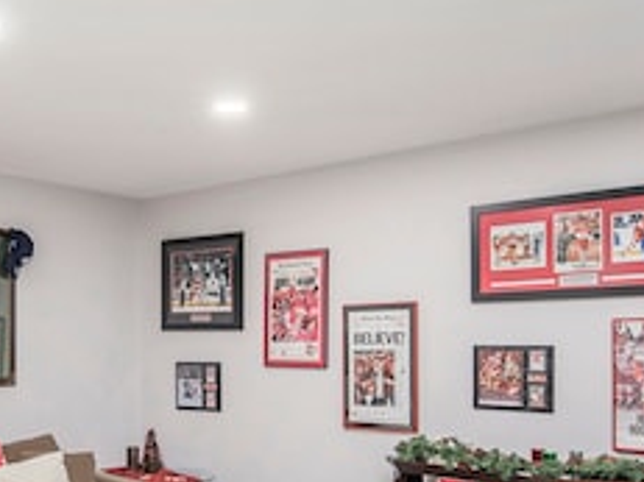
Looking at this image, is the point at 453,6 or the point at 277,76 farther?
the point at 277,76

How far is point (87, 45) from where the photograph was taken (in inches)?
119

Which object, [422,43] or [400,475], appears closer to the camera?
[422,43]

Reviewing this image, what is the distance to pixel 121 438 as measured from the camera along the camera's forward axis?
5531 mm

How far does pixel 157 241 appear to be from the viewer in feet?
18.9

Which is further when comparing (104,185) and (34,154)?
(104,185)

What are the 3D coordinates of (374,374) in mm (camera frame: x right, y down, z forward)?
(276, 745, 4659)

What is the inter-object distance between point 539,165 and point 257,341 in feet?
6.29

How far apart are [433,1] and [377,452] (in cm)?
263

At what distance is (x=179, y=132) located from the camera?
13.7 feet

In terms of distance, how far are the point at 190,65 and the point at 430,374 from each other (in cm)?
214

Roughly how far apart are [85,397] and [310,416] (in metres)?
1.55

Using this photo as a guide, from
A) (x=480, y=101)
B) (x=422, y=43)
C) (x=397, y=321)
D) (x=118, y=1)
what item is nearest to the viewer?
(x=118, y=1)

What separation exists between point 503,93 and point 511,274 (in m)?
0.96

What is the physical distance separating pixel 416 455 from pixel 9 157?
8.85 feet

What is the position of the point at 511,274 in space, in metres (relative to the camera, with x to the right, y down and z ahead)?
(0.90, 0.18, 4.31)

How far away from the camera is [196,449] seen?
5.36m

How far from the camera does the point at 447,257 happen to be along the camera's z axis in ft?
14.9

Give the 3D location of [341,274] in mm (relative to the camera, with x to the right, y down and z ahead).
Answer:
(92, 203, 4881)

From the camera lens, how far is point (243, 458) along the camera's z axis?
16.8 feet

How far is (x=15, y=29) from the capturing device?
283cm

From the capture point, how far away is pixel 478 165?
449cm

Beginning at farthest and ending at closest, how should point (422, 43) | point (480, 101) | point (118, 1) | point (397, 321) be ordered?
point (397, 321) > point (480, 101) > point (422, 43) > point (118, 1)
